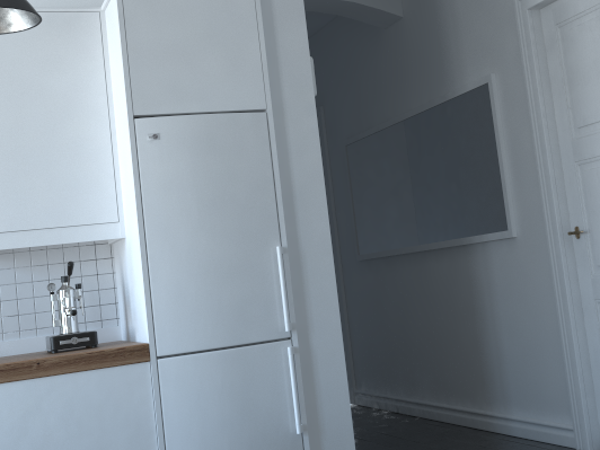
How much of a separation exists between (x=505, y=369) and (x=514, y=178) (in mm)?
1157

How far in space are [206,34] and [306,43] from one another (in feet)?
1.59

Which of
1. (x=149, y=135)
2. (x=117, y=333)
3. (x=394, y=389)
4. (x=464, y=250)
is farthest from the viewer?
(x=394, y=389)

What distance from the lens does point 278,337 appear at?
168 inches

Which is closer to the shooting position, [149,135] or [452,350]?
[149,135]

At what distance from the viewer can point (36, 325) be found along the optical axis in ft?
15.3

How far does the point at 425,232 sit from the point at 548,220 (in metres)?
1.51

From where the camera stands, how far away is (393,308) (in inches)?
289

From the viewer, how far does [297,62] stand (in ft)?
14.8

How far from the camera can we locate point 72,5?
4.84 m

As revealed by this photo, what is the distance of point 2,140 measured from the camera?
14.1 feet

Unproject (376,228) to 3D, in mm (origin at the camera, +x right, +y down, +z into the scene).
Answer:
(574, 23, 7447)

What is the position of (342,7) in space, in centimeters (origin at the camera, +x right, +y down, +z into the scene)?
(29, -149, 673)

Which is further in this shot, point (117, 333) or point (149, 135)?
point (117, 333)

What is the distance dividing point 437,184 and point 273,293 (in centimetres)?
243

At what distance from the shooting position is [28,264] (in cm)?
467

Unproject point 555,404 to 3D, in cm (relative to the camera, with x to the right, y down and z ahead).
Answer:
(140, 98, 541)

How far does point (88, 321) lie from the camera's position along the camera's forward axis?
473 centimetres

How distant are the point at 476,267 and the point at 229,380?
2.38 meters

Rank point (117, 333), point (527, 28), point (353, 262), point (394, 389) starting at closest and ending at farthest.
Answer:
point (117, 333) → point (527, 28) → point (394, 389) → point (353, 262)

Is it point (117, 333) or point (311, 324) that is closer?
point (311, 324)

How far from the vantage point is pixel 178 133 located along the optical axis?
421 centimetres

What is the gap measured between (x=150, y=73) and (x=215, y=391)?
135 centimetres
